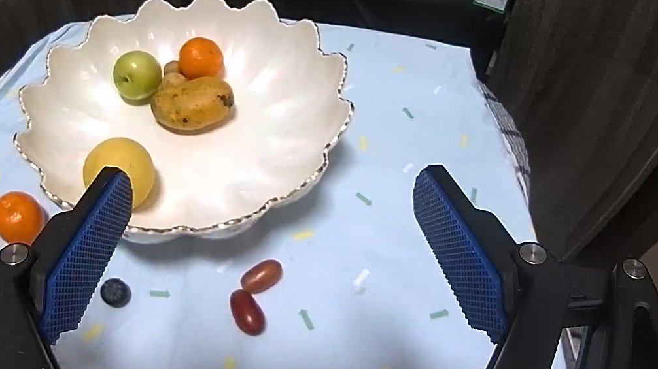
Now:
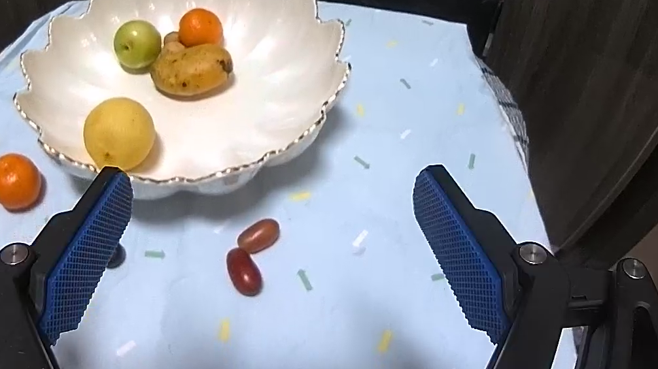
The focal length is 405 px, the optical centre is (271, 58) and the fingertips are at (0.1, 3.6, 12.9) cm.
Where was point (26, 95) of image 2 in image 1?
[26, 135]
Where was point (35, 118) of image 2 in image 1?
[36, 160]
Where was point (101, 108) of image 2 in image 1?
[101, 149]
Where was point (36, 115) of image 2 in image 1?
[37, 157]
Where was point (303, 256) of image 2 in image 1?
[306, 296]
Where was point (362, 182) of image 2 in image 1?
[364, 219]
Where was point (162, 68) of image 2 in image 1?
[163, 104]
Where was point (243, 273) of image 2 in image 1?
[246, 314]
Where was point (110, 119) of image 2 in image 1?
[110, 159]
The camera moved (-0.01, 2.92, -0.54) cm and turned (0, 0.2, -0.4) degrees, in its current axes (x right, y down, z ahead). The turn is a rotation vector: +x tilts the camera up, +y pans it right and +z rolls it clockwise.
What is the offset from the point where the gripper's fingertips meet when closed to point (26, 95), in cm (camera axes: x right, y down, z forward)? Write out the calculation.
In image 1: (26, 135)
Lens distortion: too large to triangulate
Depth ≈ 28.1 cm
Right of the camera ≈ -19.7 cm
Down from the camera ≈ 3.0 cm
Offset = (right, down, depth) − fingertips = (-19.7, 3.0, 28.1) − (0.1, 3.6, 12.9) = (-19.8, -0.6, 15.2) cm
Is that point where the fingertips would close? no
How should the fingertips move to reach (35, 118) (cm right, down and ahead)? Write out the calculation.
In image 1: (36, 160)
Lens distortion: too large to triangulate
Depth ≈ 27.0 cm
Right of the camera ≈ -18.1 cm
Down from the camera ≈ 4.6 cm
Offset = (right, down, depth) − fingertips = (-18.1, 4.6, 27.0) − (0.1, 3.6, 12.9) = (-18.2, 1.0, 14.1) cm
Is that point where the fingertips would close? no
